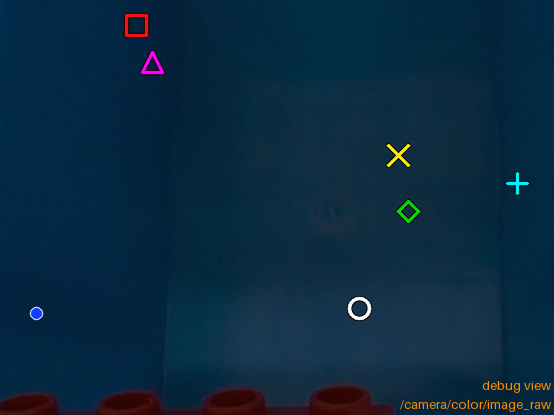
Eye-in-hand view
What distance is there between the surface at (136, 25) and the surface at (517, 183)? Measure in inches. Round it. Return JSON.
{"value_in": 6}
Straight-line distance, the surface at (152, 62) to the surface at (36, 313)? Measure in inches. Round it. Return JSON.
{"value_in": 4}
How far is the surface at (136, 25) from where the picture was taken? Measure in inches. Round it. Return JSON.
{"value_in": 10}
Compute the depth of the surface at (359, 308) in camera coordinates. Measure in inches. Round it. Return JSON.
{"value_in": 10}
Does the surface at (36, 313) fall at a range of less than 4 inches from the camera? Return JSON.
{"value": false}
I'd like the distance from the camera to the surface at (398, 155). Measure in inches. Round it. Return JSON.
{"value_in": 10}
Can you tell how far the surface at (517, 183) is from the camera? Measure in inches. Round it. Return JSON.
{"value_in": 8}
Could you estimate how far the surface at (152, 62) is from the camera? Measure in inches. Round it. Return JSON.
{"value_in": 10}
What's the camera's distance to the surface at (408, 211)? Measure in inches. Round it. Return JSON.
{"value_in": 10}
